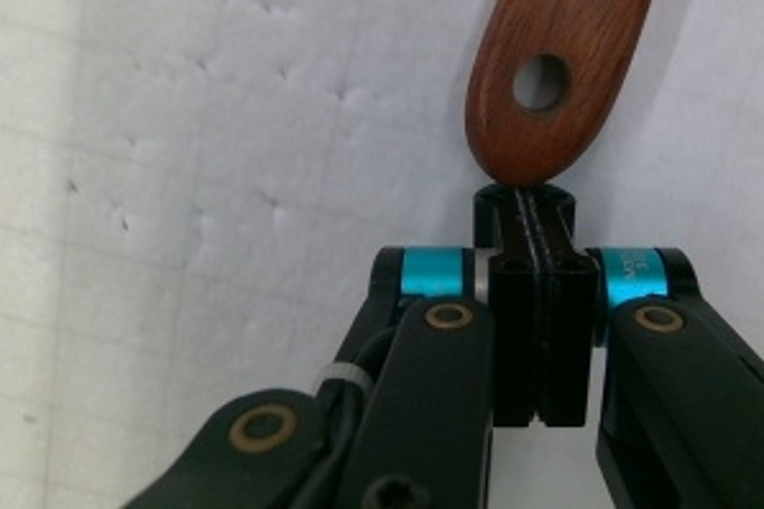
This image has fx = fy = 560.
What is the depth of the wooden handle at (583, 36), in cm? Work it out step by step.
Physical size ≈ 2.2 cm
Edges: (497, 3), (632, 55)
Apparent size = sqrt((632 - 497)^2 + (55 - 3)^2) = 145 px
Distance from the camera = focal length * physical size / apparent size = 560 * 2.2 / 145 = 8.5 cm
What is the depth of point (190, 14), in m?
0.098
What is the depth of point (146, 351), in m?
0.116
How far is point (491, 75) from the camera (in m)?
0.083
